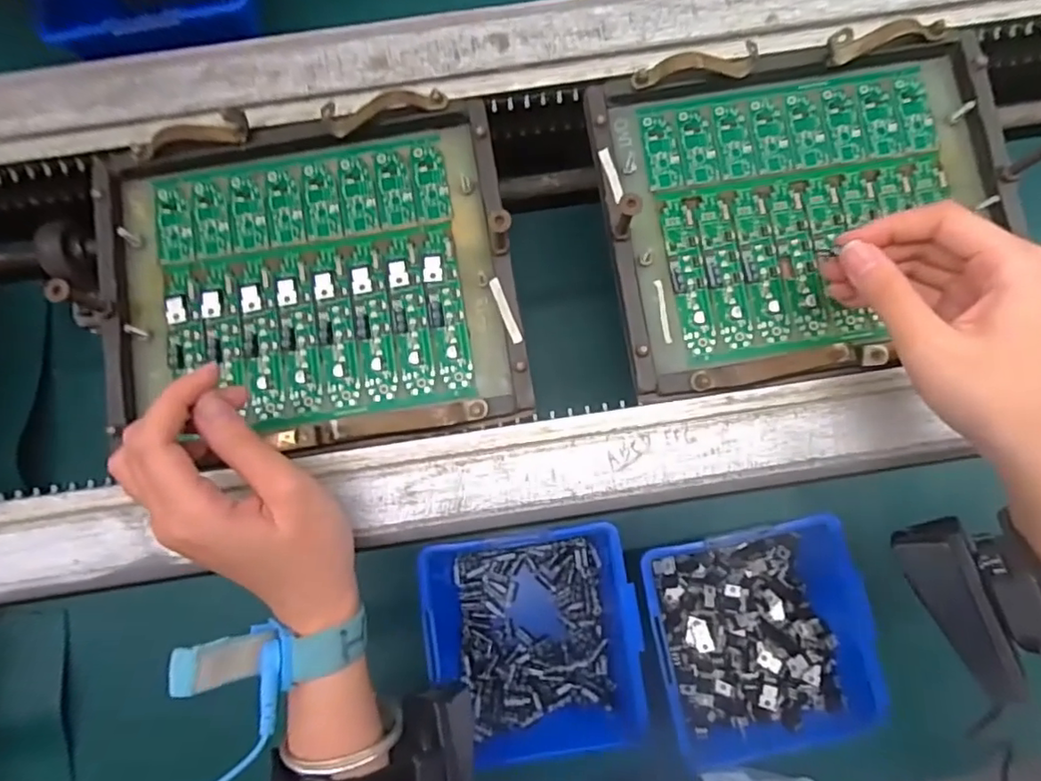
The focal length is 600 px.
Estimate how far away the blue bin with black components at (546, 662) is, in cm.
37.4
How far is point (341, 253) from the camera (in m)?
0.312
